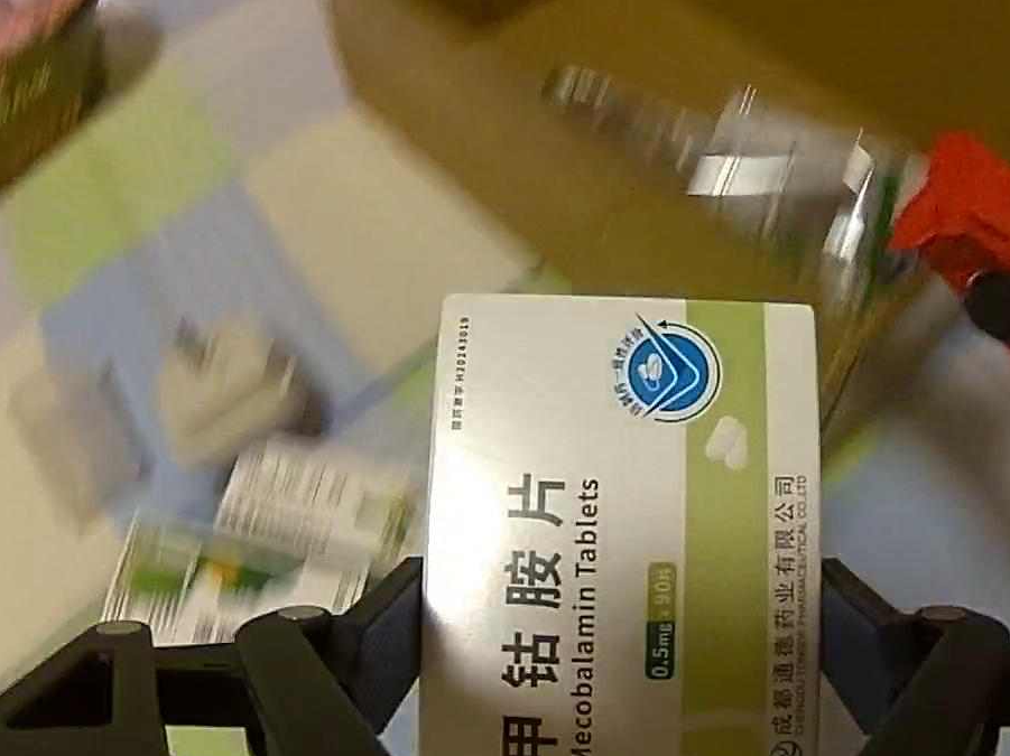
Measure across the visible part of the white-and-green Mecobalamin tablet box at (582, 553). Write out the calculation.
Physical span ~ 6.5 cm
Endpoints: (425, 549), (818, 560)
Apparent span = sqrt((818 - 425)**2 + (560 - 549)**2) = 393 px
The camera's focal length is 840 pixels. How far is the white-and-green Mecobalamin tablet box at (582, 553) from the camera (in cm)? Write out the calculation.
Depth = focal length * physical span / apparent span = 840 * 6.5 / 393 = 13.9 cm
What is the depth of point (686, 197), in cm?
25.6
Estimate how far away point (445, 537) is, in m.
0.134
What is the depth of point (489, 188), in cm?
38.6
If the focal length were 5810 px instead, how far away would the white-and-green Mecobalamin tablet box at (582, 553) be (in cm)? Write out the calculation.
Depth = focal length * physical span / apparent span = 5810 * 6.5 / 393 = 96.1 cm
